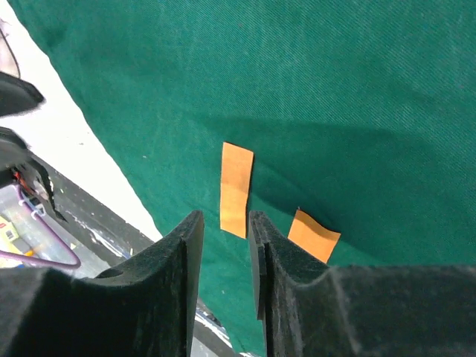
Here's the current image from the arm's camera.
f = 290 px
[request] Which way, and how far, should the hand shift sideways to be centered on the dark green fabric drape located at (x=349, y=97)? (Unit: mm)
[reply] right 48 mm
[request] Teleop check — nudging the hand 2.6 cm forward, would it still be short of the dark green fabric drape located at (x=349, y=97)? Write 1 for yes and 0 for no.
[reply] 0
